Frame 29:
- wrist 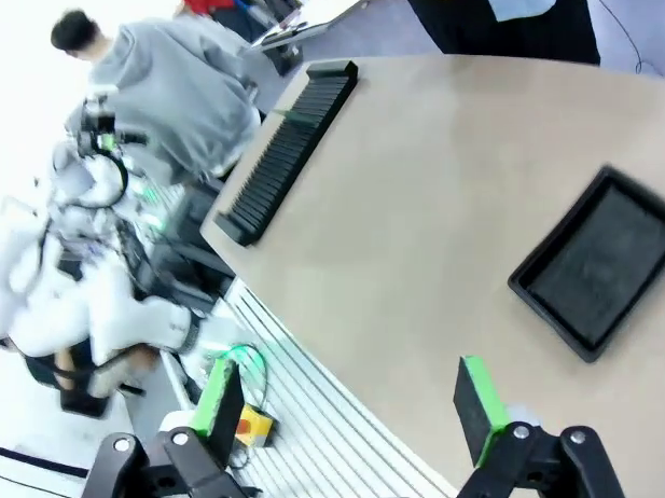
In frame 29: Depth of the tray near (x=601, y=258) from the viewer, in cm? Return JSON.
{"answer_cm": 34.7}

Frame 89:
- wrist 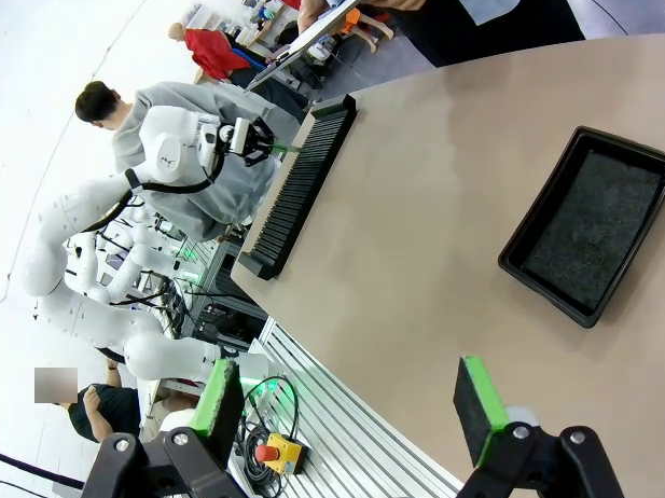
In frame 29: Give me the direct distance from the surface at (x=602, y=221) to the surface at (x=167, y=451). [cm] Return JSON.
{"answer_cm": 44.7}

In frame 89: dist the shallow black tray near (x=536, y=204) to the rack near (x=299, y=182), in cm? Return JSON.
{"answer_cm": 65.5}

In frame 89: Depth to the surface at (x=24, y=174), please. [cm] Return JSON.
{"answer_cm": 356.2}

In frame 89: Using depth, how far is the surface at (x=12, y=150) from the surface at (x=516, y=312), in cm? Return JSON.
{"answer_cm": 520.1}

